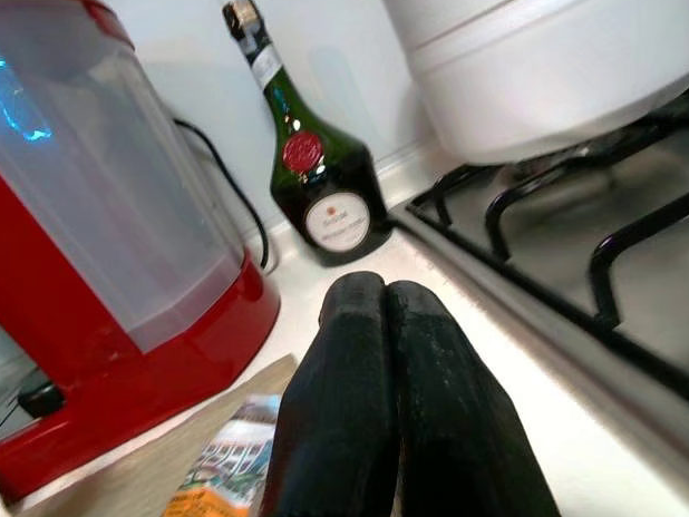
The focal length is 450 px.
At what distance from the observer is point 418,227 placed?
1.314 feet

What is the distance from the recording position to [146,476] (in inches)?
10.67

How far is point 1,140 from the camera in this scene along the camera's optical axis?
25.4 cm

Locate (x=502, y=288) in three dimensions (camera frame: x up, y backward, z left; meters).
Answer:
(-0.016, -0.248, -0.087)

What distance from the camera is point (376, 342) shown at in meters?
0.068

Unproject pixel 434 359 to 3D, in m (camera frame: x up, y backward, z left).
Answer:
(-0.015, -0.066, -0.013)

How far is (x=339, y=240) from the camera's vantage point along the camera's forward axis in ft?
1.364

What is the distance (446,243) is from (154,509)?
0.828ft

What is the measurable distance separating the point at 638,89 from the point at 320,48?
12.35 inches

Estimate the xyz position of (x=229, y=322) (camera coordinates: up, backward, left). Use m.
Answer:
(-0.048, -0.335, 0.086)

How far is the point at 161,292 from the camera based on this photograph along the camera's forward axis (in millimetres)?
301

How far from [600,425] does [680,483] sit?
0.099ft

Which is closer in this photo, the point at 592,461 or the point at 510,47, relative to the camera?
the point at 592,461

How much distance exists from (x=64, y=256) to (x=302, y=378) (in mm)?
271

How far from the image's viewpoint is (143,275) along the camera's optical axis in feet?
0.967

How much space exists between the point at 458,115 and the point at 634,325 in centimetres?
19.0

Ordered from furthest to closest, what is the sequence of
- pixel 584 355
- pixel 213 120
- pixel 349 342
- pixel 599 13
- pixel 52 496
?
pixel 213 120, pixel 52 496, pixel 599 13, pixel 584 355, pixel 349 342

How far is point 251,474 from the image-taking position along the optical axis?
189mm

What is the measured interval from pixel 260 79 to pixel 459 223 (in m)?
0.217

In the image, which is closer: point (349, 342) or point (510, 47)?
point (349, 342)

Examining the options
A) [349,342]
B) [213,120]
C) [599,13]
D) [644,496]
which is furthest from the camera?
[213,120]

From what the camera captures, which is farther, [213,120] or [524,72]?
[213,120]

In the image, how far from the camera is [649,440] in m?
0.149
